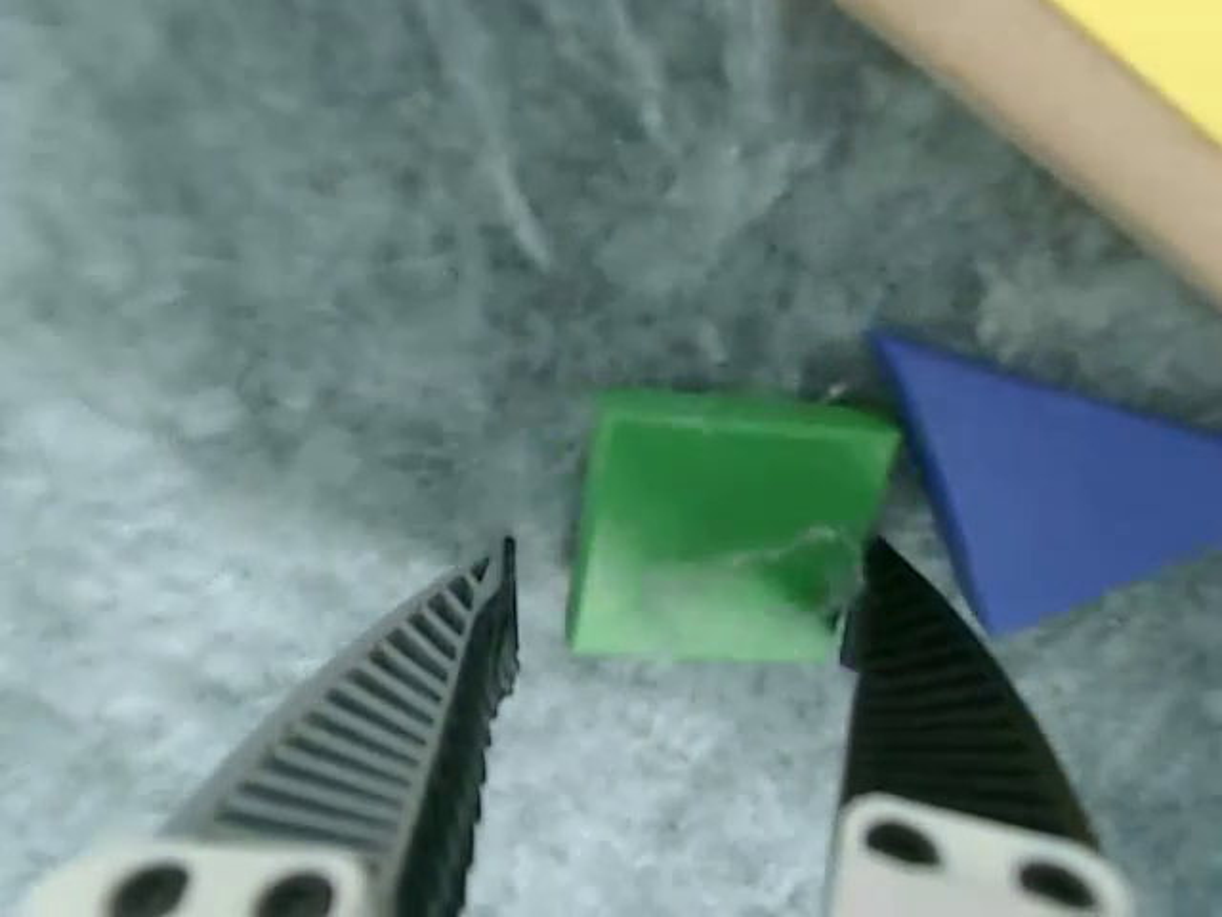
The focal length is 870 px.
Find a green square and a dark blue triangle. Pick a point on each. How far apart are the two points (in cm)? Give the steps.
Green square: pixel (732, 507), depth ≈ 10.7 cm
Dark blue triangle: pixel (1066, 497), depth ≈ 10.9 cm
Offset in the image plane ≈ 4.2 cm
Depth offset = 10.9 - 10.7 = 0.2 cm
Total distance = sqrt(offset in the image plane^2 + depth offset^2) = sqrt(4.2^2 + 0.2^2) = 4.2 cm
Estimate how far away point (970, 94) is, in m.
0.089
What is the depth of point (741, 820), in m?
0.155
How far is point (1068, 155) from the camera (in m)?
0.089
